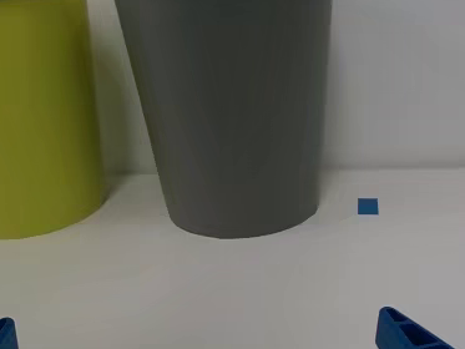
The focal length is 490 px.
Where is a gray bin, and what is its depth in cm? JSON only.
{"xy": [231, 89], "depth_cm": 39.1}
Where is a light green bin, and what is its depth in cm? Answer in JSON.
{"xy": [11, 111], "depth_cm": 44.9}
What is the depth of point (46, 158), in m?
0.48
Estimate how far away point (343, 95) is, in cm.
55.5
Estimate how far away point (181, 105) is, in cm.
41.0
